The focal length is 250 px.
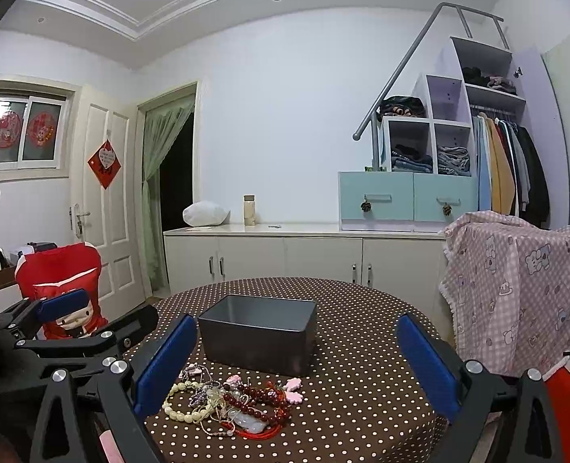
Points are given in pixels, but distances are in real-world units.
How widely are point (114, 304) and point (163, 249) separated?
3.112 ft

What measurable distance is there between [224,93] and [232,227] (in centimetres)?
108.4

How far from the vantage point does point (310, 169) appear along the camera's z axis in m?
1.57

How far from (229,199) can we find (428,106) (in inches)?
56.19

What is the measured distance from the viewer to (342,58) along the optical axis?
140.5cm

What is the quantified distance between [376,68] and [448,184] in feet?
3.15

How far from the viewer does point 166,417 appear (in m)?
0.18

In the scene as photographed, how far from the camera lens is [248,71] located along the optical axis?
1.62 metres

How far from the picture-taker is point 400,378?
0.24 meters

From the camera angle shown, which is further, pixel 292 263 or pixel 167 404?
pixel 292 263

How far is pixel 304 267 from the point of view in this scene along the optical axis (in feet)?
3.85

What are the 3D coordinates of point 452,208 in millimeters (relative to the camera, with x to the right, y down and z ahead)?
(810, -124, 1009)

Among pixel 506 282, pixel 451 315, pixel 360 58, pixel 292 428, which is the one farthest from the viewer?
pixel 360 58

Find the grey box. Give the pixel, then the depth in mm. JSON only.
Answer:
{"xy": [259, 332], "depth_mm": 268}

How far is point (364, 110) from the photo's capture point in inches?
55.81

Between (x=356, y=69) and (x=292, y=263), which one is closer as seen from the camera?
(x=292, y=263)

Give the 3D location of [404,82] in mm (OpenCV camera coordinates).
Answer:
(767, -996, 1290)

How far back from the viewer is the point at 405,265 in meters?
1.03
